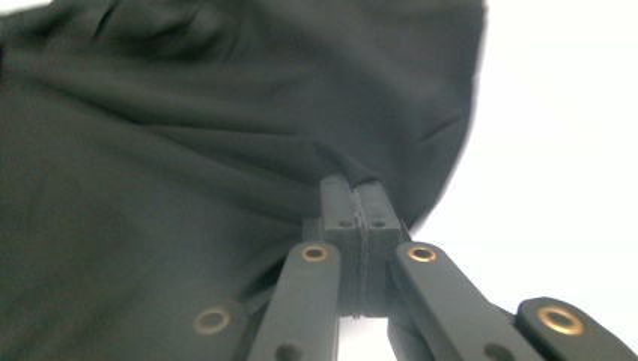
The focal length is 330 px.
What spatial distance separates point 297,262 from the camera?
0.069 meters

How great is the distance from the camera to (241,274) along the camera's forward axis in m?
0.135

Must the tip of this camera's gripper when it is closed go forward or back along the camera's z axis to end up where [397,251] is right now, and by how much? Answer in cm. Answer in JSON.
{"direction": "back", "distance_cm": 4.1}

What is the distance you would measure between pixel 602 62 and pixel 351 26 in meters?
0.159

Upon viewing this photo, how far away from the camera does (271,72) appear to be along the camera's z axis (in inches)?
7.72

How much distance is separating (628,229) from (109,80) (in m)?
0.278

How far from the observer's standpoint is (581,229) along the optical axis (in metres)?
0.148

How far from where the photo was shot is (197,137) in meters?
0.175

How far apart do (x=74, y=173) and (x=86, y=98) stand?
4.9 cm

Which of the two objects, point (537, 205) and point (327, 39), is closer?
point (537, 205)

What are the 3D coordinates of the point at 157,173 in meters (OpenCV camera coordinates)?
(-0.083, -0.003, 0.168)

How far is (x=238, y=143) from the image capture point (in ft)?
0.563

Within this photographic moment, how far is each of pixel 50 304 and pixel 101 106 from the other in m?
0.110

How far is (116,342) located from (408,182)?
13.9 cm

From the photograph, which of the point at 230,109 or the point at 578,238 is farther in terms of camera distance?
the point at 230,109

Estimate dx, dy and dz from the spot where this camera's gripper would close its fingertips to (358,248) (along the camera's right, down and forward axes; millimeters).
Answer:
(1, 10, -33)

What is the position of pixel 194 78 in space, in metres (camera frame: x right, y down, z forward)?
(-0.074, -0.060, 0.194)

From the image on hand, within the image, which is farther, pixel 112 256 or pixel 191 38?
pixel 191 38

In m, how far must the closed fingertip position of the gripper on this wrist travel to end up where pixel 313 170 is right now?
0.054

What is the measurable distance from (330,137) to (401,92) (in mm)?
47

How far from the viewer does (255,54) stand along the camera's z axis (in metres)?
0.201

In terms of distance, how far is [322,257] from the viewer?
0.070 m

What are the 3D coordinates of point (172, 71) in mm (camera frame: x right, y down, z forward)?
(-89, -66, 197)

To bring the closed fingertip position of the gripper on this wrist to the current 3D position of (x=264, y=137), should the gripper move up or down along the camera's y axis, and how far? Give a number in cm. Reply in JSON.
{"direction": "up", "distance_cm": 2.9}

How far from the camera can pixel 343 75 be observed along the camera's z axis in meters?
0.190
